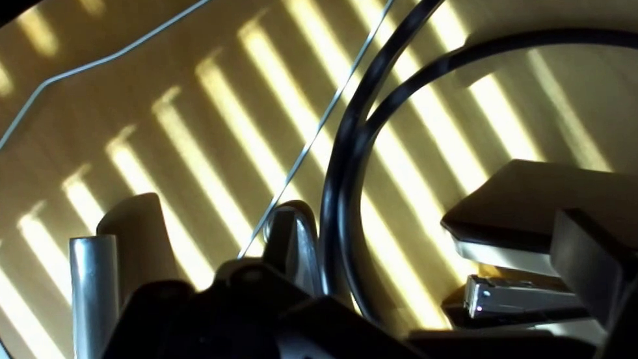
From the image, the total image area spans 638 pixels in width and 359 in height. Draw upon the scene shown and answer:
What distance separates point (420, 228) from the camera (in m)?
0.242

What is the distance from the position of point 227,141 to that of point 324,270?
8.1 cm

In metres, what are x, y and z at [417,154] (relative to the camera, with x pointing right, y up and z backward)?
(0.050, 0.013, -0.239)

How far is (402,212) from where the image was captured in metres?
0.241

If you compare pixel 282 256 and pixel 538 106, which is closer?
pixel 282 256

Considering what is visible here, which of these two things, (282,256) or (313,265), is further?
(313,265)

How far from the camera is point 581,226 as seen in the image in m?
0.140

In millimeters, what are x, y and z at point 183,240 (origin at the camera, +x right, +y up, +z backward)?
(-67, -30, -241)

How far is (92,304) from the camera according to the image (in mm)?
222

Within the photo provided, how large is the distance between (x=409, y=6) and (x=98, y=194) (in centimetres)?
17.9

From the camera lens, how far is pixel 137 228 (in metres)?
0.240

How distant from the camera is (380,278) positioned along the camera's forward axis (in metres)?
0.244

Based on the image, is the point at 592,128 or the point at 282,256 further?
the point at 592,128

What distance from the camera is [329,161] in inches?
9.39

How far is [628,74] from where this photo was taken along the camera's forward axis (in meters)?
0.237

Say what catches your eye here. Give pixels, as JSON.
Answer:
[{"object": "looped black cable", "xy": [596, 37]}]

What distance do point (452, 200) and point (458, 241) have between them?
31 mm

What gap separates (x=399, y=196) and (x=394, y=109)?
0.143 feet
